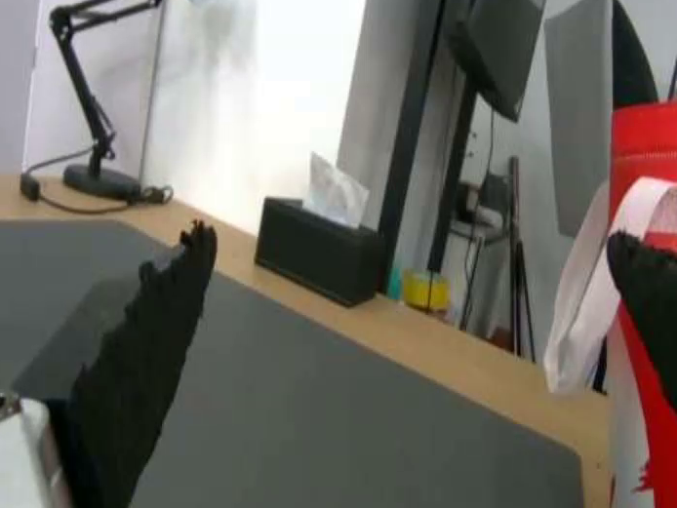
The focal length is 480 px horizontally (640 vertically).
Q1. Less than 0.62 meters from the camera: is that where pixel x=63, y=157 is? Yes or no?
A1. No.

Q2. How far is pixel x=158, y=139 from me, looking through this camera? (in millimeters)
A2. Roughly 1217 millimeters from the viewpoint.

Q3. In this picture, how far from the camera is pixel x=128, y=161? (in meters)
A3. It's roughly 1.221 meters from the lens.

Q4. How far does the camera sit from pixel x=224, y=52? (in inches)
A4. It's 43.4 inches away.

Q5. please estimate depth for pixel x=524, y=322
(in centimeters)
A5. Maybe 288.6 centimeters.

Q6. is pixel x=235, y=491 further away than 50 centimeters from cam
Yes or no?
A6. No.

